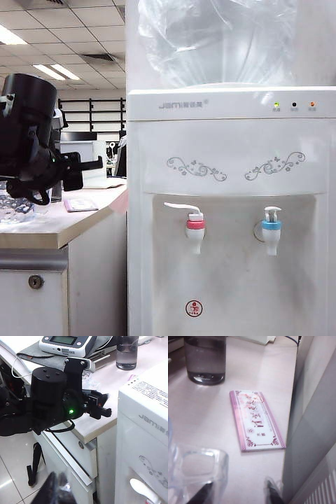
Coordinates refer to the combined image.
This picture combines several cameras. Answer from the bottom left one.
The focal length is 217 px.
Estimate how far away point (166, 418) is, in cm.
26.8
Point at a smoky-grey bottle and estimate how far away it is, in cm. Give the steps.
Pixel: (126, 338)
Edge pixels: (117, 336), (138, 337)
Size in the image = √((138 - 117)² + (337 - 336)²) = 21 px
Physical size ≈ 6.7 cm
Depth = focal length × physical size / size in the image = 217 × 6.7 / 21 = 69.2 cm
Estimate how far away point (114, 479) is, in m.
0.678
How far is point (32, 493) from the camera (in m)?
1.233
